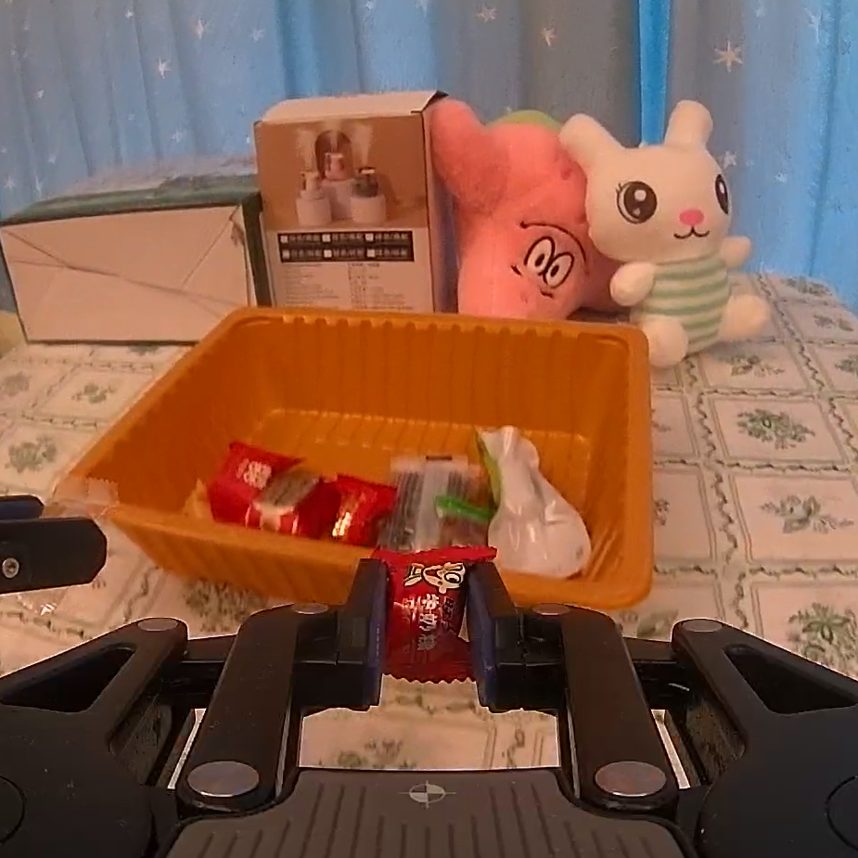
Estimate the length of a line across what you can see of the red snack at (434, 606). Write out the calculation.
Physical size ≈ 2.7 cm
Endpoints: (434, 550), (434, 681)
Apparent size = 681 − 550 = 131 px
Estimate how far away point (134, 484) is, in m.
0.345
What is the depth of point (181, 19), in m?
0.783
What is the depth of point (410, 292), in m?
0.542
